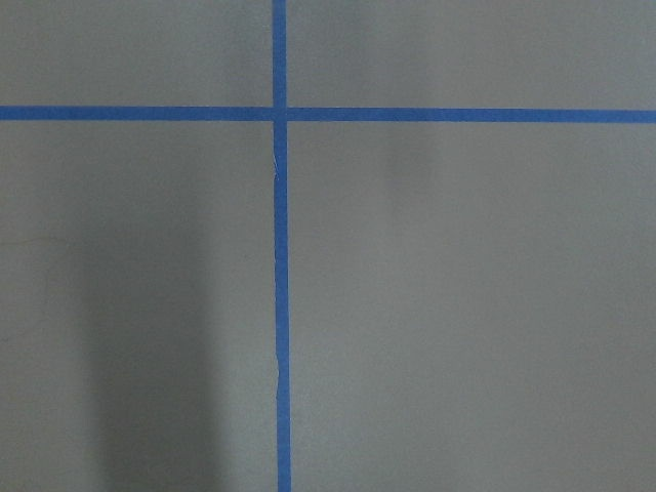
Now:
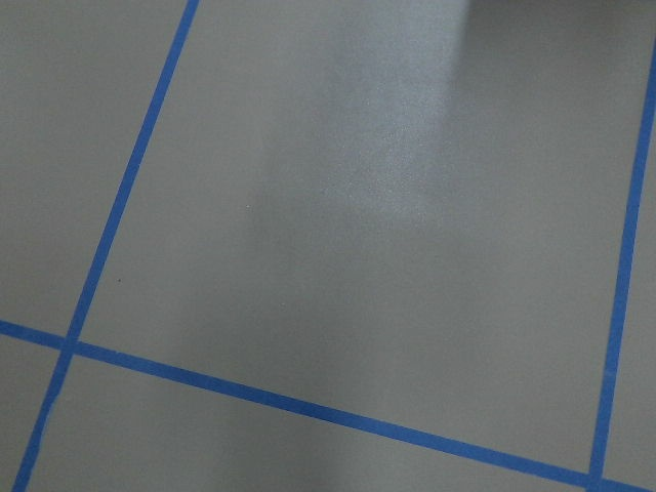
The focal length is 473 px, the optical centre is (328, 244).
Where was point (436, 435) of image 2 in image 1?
[117, 106]
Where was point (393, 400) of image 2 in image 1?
[64, 83]
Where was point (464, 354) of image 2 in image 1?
[127, 19]
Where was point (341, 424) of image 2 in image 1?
[18, 120]
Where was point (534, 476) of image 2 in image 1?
[223, 122]
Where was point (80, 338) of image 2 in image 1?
out of view
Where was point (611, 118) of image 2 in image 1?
out of view
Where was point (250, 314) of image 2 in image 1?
out of view
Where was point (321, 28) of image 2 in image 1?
out of view
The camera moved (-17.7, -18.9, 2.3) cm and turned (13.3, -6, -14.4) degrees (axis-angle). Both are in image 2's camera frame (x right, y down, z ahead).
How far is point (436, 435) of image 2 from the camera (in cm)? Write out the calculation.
Match in image 1: (117, 106)
Lens distortion: small
Corrected for the turn = (117, 106) rotated by (-13.3, 6, 14.4) degrees = (206, 184)
Disparity in y = 184 - 435 = -251 px
Pixels from centre = 184 - 244 = -60 px
Depth = (focal length * move down - pixels from centre * move ahead) / disparity = (473 * (-18.9) - (-60) * 2.3) / (-251) = (-8939.7 - (-138)) / (-251) = -8801.7 / (-251) = 35.1 cm
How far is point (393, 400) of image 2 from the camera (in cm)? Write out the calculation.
Match in image 1: (64, 83)
Lens distortion: small
Corrected for the turn = (64, 83) rotated by (-13.3, 6, 14.4) degrees = (168, 154)
Disparity in y = 154 - 400 = -246 px
Pixels from centre = 154 - 244 = -90 px
Depth = (focal length * move down - pixels from centre * move ahead) / disparity = (473 * (-18.9) - (-90) * 2.3) / (-246) = (-8939.7 - (-207)) / (-246) = -8732.7 / (-246) = 35.5 cm
